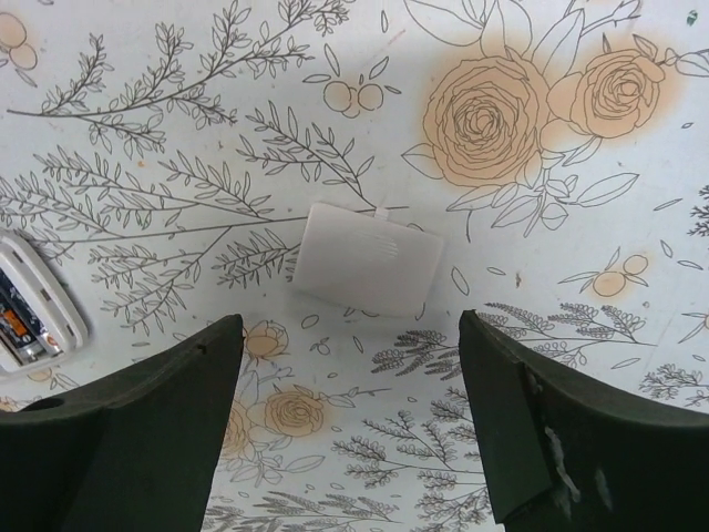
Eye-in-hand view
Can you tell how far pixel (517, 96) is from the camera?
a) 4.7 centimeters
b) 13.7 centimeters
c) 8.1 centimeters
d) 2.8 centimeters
b
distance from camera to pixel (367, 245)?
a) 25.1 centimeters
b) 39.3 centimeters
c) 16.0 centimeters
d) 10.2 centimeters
c
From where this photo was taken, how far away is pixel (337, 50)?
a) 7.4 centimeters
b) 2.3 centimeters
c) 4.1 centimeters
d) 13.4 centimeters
d
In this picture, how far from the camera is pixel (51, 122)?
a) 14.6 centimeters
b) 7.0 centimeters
a
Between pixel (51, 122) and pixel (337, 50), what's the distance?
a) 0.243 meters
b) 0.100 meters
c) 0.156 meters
b
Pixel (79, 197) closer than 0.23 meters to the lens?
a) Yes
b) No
a
